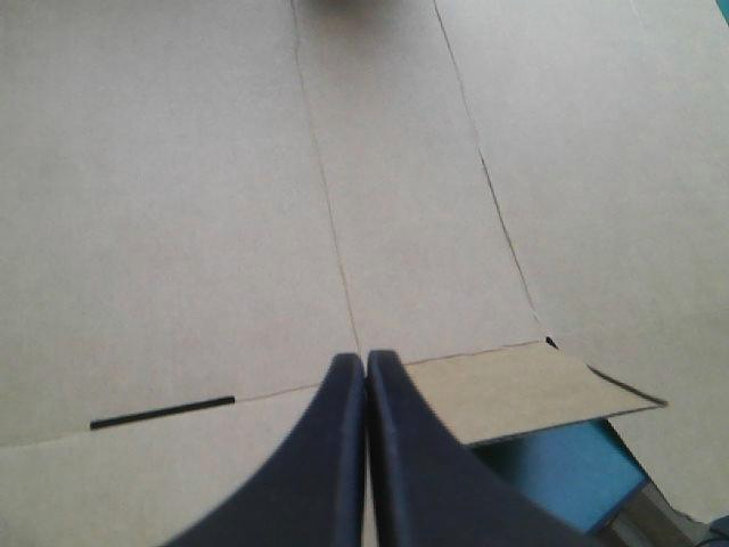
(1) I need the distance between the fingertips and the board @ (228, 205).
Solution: Something like 23.1 cm.
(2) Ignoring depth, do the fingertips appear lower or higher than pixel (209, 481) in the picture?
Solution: In the picture, the fingertips appear higher than pixel (209, 481).
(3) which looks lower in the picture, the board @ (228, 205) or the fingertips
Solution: The fingertips are lower in the picture.
